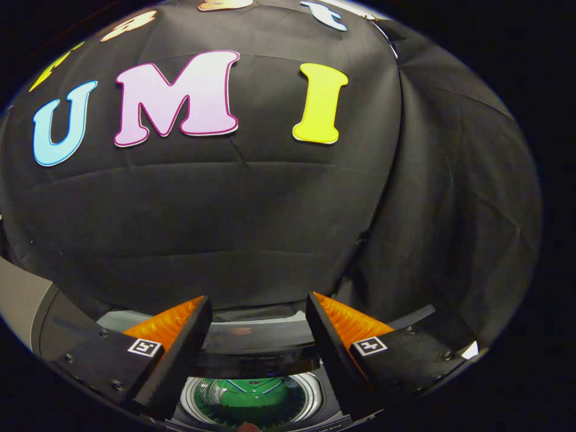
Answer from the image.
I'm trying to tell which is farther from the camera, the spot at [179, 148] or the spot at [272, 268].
spot at [272, 268]
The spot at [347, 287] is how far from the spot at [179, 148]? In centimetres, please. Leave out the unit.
96.3
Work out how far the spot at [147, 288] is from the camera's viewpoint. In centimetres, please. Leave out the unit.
59.5
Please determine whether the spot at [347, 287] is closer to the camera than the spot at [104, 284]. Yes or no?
No.
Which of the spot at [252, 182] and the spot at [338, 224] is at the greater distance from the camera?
spot at [338, 224]
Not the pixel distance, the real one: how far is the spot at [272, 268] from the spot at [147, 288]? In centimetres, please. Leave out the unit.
53.3
